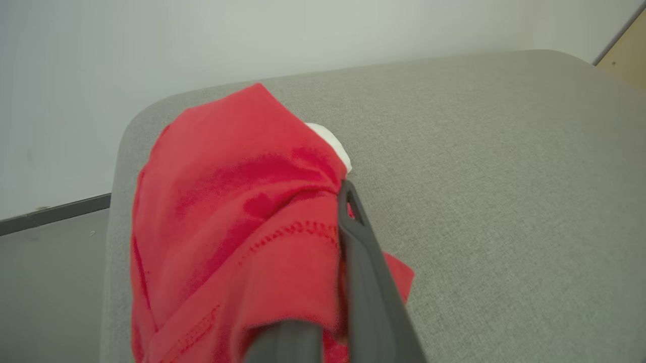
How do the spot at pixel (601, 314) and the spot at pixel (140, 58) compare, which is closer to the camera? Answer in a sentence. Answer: The spot at pixel (601, 314) sits closer.
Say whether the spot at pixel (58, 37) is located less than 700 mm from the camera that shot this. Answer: yep
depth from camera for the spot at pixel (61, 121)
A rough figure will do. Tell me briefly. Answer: Maybe 433 mm.
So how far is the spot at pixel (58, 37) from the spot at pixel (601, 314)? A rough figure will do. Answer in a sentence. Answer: My estimate is 677 mm.
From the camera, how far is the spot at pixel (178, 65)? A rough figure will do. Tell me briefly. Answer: 423 mm or so.
